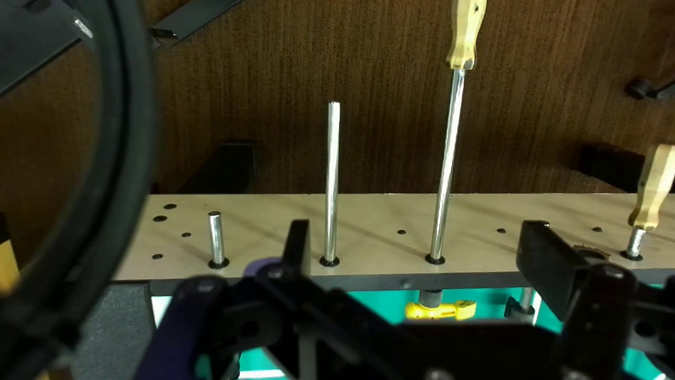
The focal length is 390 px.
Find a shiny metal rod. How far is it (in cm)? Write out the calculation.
Pixel: (434, 257)
Opposite edges: (435, 263), (456, 69)
Span in pixels = √((456 − 435)² + (263 − 69)²) = 195 px
Physical span ≈ 25.4 cm
Depth = focal length × physical span / span in pixels = 390 × 25.4 / 195 = 50.8 cm
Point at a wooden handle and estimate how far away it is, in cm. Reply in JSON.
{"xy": [465, 22], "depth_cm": 43.2}
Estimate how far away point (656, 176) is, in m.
0.529
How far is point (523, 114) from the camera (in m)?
1.356
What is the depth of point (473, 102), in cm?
132.1
